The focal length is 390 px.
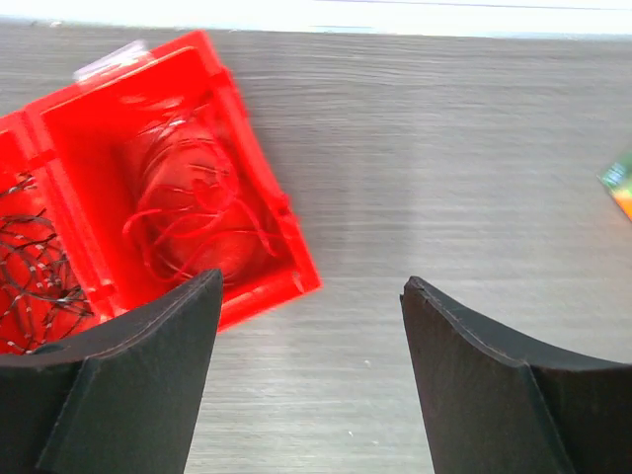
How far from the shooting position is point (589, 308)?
31.0 cm

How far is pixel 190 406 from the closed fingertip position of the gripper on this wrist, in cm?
5.9

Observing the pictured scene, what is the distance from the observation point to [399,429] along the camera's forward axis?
0.995 ft

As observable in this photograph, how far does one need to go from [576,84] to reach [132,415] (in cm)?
38.5

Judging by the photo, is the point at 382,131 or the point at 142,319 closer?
the point at 142,319

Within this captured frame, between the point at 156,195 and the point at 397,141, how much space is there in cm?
19.7

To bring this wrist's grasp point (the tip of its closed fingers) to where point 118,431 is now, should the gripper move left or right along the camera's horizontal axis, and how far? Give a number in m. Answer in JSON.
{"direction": "left", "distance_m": 0.036}

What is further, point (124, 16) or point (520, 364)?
point (124, 16)

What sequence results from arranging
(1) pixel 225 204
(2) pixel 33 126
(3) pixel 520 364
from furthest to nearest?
1. (1) pixel 225 204
2. (2) pixel 33 126
3. (3) pixel 520 364

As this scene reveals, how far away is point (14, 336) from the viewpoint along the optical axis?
293mm

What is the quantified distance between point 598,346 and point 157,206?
370 mm

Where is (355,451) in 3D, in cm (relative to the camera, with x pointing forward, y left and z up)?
(30.2, -3.0, -16.9)

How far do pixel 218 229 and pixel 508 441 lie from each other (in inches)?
10.34

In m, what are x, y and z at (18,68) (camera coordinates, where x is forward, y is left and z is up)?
(0.314, 0.245, 0.138)

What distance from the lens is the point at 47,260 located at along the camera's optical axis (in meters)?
0.298

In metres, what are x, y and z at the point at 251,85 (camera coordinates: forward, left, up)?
(0.315, 0.054, 0.124)

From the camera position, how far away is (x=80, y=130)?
26.1 centimetres

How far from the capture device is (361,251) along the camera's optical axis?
0.309 m

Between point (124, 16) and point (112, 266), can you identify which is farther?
point (124, 16)

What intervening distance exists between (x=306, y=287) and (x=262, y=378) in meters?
0.097

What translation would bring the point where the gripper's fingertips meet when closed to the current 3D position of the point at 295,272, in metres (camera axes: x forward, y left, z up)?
(0.111, 0.012, -0.006)

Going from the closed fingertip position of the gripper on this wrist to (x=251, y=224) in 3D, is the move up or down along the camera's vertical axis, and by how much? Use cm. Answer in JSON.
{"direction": "up", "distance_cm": 2.7}

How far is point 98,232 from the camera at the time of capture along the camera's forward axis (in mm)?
234

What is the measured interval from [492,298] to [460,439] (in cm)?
24.4

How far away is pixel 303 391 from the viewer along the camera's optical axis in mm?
304

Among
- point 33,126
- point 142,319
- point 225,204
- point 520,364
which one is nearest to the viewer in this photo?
point 520,364

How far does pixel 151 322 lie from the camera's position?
9.3cm
